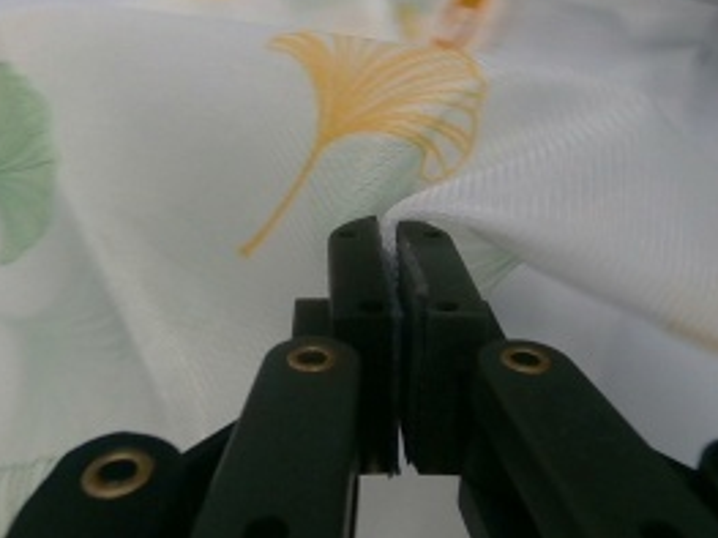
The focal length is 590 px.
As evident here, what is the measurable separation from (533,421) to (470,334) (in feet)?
0.064

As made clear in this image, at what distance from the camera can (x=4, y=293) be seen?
0.190m

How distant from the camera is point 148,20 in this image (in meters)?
0.225

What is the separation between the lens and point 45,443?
0.166 meters

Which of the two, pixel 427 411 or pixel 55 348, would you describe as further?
pixel 55 348

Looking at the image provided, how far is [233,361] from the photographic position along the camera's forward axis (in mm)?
168

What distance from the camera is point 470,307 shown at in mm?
84

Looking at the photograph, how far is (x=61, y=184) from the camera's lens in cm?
20.2

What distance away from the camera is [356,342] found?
87 millimetres

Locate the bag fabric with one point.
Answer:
(528,214)

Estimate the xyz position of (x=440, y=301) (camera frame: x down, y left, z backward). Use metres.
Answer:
(0.005, -0.012, -0.086)

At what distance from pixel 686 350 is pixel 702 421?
0.021m

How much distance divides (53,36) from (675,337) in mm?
246

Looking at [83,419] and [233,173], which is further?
[233,173]

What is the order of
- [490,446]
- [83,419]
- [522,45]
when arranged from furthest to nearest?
[522,45] > [83,419] > [490,446]

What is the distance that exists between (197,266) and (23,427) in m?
0.069

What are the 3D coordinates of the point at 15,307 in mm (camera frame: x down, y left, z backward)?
(12, 112, -188)

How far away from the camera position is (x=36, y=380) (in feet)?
0.580
